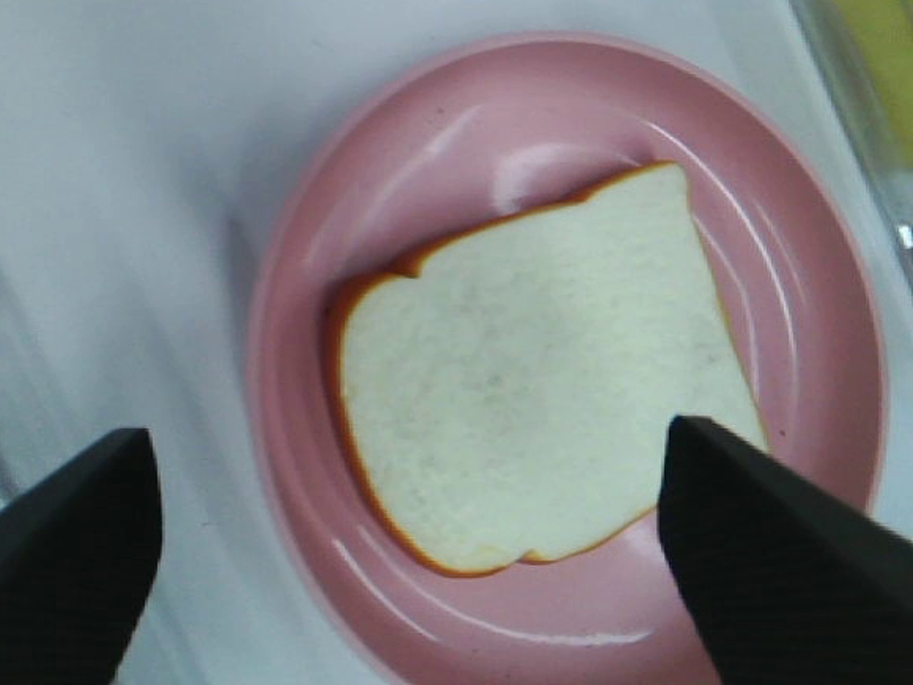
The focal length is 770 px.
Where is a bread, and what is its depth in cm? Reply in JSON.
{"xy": [512, 370], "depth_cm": 23.0}
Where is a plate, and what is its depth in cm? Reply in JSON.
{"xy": [509, 122], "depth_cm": 25.5}
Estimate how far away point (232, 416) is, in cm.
23.5
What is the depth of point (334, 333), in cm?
22.5
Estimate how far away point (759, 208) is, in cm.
27.0
